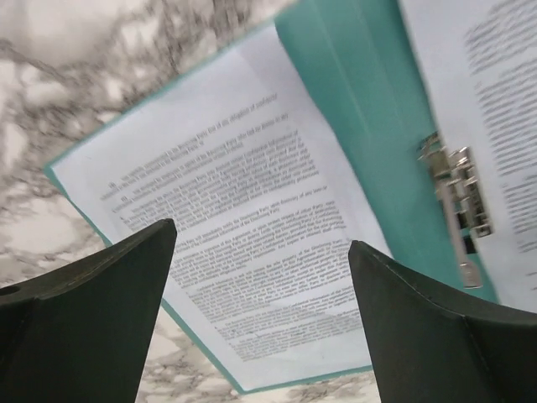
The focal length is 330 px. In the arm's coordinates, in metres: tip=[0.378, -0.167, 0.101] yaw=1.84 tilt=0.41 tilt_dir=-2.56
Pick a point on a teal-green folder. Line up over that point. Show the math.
Teal-green folder: at (347, 46)
Spot straight below the gripper: (279, 170)
Error right in the image ≈ 0.039 m
Error up in the image ≈ 0.078 m
Image right, in the arm's axes = (cos(yaw), sin(yaw)) = (cos(1.84), sin(1.84)) = (-0.266, 0.964)
Image up, in the arm's axes = (-sin(yaw), cos(yaw)) = (-0.964, -0.266)
Move = error right × image right + error up × image up = 0.039 × (-0.266, 0.964) + 0.078 × (-0.964, -0.266) = (-0.086, 0.017) m
New position = tip + move = (0.378, -0.167) + (-0.086, 0.017) = (0.292, -0.150) m
Distance to move = √((-0.086)² + 0.017²) = 0.088 m
Lined up before moving (within 0.02 m)? 0.088 ≥ 0.02, so no
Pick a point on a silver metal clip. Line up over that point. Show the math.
Silver metal clip: at (454, 174)
Spot straight below the gripper: (279, 170)
Error right in the image ≈ 0.115 m
Error up in the image ≈ 0.004 m
Image right, in the arm's axes = (cos(yaw), sin(yaw)) = (cos(1.84), sin(1.84)) = (-0.266, 0.964)
Image up, in the arm's axes = (-sin(yaw), cos(yaw)) = (-0.964, -0.266)
Move = error right × image right + error up × image up = 0.115 × (-0.266, 0.964) + 0.004 × (-0.964, -0.266) = (-0.034, 0.110) m
New position = tip + move = (0.378, -0.167) + (-0.034, 0.110) = (0.344, -0.057) m
Distance to move = √((-0.034)² + 0.110²) = 0.115 m
Lined up before moving (within 0.02 m)? 0.115 ≥ 0.02, so no
